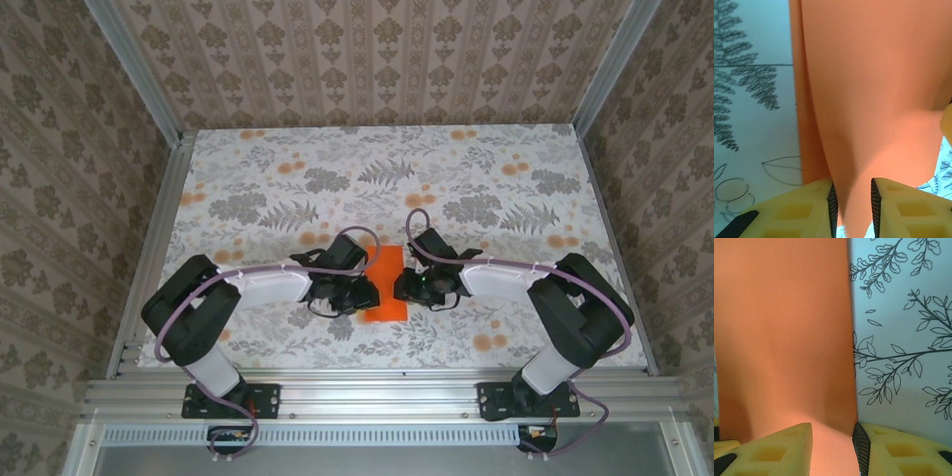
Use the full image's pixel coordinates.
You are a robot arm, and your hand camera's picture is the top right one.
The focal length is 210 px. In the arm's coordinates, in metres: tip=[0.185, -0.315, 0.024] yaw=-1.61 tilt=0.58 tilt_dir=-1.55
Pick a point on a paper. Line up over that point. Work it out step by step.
Paper: pixel (881, 78)
Spot straight below the gripper: (844, 174)
Gap right in the picture ≈ 0.021 m
Gap up in the picture ≈ 0.045 m
Picture right, in the arm's axes = (cos(yaw), sin(yaw)) = (cos(-1.61), sin(-1.61)) = (-0.039, -0.999)
Picture up, in the arm's axes = (-sin(yaw), cos(yaw)) = (0.999, -0.039)
Move = gap right × picture right + gap up × picture up = 0.021 × (-0.039, -0.999) + 0.045 × (0.999, -0.039) = (0.044, -0.023) m
Target = tip + move = (0.185, -0.315) + (0.044, -0.023) = (0.229, -0.338) m
Length of the move = √(0.044² + (-0.023)²) = 0.050 m
Already lined up (within 0.02 m)? 0.050 ≥ 0.02, so no
